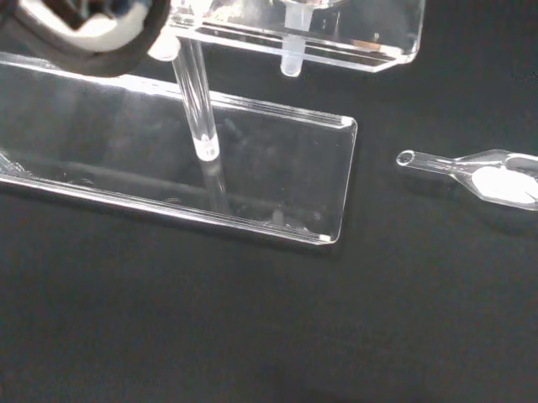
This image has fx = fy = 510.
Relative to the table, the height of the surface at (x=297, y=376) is 0 mm.
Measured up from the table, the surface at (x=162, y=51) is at 153 mm.
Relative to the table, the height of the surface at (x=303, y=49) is 180 mm.
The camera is 327 mm above the table.
